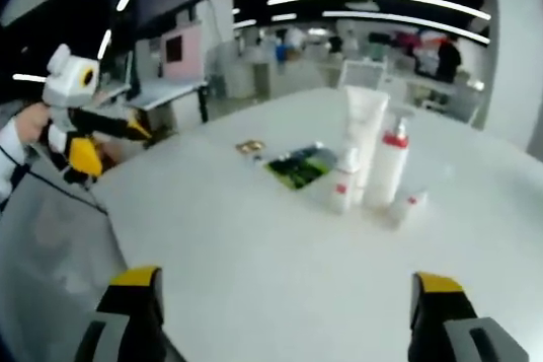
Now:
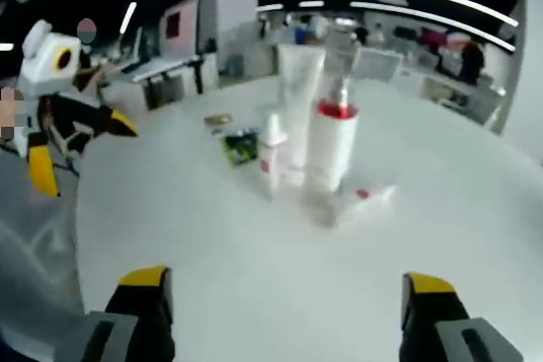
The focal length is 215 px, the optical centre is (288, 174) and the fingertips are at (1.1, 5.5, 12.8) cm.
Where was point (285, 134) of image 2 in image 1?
[359, 162]
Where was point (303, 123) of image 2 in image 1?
[369, 152]
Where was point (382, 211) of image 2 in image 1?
[423, 212]
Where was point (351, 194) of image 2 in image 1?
[403, 202]
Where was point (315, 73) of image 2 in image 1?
[379, 112]
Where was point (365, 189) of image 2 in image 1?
[412, 196]
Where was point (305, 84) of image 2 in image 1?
[371, 122]
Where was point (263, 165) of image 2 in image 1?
[340, 188]
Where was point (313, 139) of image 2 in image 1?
[376, 164]
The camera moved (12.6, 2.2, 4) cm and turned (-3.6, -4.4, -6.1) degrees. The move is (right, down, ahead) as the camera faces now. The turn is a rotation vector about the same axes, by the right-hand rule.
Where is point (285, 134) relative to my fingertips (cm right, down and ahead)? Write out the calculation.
Same point in image 1: (359, 162)
Lens distortion: small
Without the rotation = (359, 162) rotated by (3.6, 4.4, 6.1) degrees = (380, 157)
Disparity in x = 380 - 285 = 95 px
Pixels from centre = 380 - 288 = 92 px
Depth = (focal length * move right - pixels from centre * move ahead) / disparity = (215 * 12.6 - 92 * 4) / 95 = (2709 - 368) / 95 = 2341 / 95 = 24.6 cm
Right of the camera = (x - centre x) * depth / focal length = (285 - 288) * 24.6 / 215 = -0.3 cm
Down from the camera = (y - centre y) * depth / focal length = (134 - 174) * 24.6 / 215 = -4.6 cm
From the fingertips = (right, down, depth) - fingertips = (-0.3, -4.6, 24.6) - (1.1, 5.5, 12.8) = (-1.4, -10.1, 11.8) cm
Between the fingers? no
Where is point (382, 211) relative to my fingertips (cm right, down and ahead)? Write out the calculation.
Same point in image 1: (423, 212)
Lens distortion: too large to triangulate
Estimated depth ~ 26.9 cm
Right of the camera ~ 12.7 cm
Down from the camera ~ 4.9 cm
From the fingertips = (right, down, depth) - fingertips = (12.7, 4.9, 26.9) - (1.1, 5.5, 12.8) = (11.6, -0.6, 14.1) cm
Between the fingers? no
